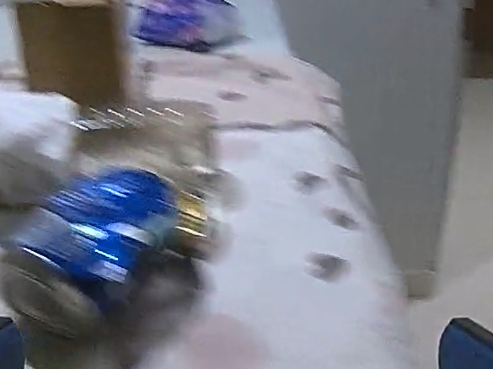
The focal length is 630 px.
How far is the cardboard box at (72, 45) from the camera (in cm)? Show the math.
Actual size ≈ 9.4 cm
Endpoints: (21, 52), (128, 39)
Apparent size = √((128 − 21)² + (52 − 39)²) = 108 px
Depth = focal length × actual size ÷ apparent size = 630 × 9.4 ÷ 108 = 54.8 cm
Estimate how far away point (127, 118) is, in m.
0.437
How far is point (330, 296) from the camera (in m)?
0.338
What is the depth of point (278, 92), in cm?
63.5
